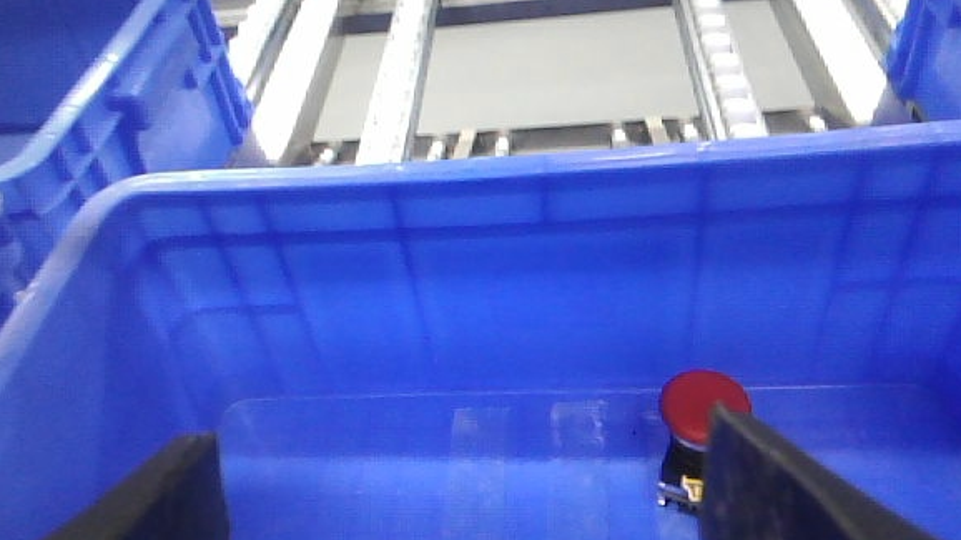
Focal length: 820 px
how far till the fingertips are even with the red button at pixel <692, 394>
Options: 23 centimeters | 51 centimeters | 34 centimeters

23 centimeters

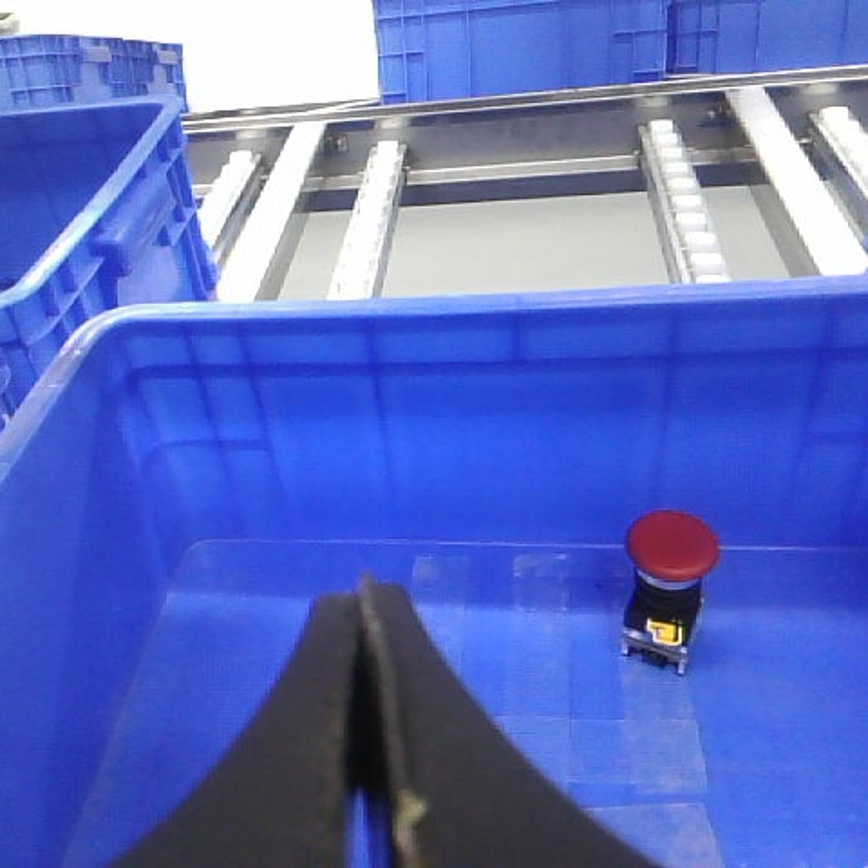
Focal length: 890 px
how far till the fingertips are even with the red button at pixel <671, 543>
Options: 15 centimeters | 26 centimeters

26 centimeters

